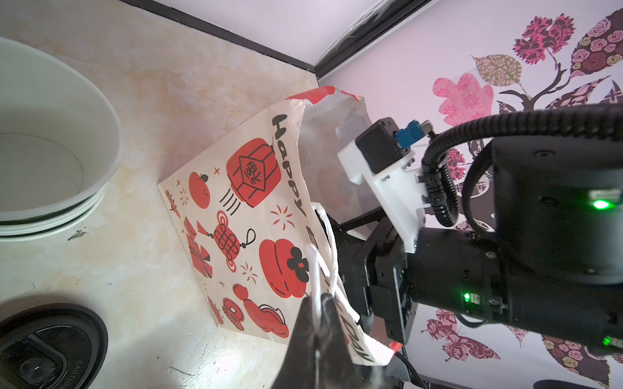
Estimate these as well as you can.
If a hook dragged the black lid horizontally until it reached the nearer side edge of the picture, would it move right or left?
left
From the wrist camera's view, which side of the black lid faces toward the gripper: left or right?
right
